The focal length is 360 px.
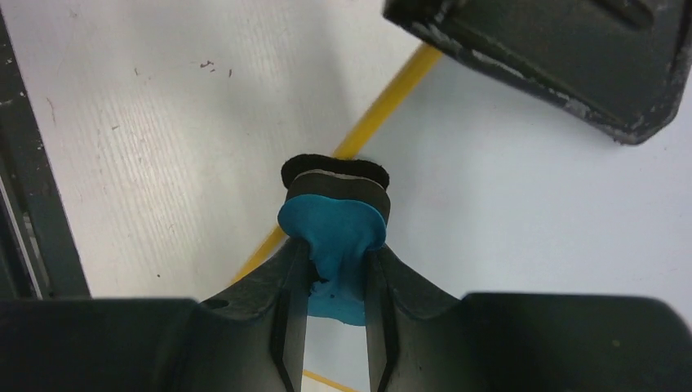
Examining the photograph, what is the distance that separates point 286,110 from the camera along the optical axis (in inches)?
10.01

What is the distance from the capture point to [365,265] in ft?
0.385

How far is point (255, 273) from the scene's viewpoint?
96mm

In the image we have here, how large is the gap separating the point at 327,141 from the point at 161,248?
0.448 ft

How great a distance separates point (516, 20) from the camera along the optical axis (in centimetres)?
7.6

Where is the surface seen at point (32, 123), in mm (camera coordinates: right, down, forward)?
(-195, -45, 219)

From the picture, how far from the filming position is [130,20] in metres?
0.228

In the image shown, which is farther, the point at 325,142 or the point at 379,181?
the point at 325,142

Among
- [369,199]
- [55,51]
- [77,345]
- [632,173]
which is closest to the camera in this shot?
[77,345]

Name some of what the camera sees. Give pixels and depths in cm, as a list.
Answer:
- small blue eraser (333, 232): 11.6 cm

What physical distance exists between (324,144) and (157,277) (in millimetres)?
147

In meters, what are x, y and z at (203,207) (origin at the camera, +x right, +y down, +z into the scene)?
(-0.096, 0.008, 0.243)

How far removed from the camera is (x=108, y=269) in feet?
0.757

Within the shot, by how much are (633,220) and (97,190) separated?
1.479 feet

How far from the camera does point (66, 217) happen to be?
224mm

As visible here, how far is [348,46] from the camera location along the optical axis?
0.863 ft

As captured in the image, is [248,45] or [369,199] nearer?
[369,199]

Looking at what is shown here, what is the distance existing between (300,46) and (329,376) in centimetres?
24.7
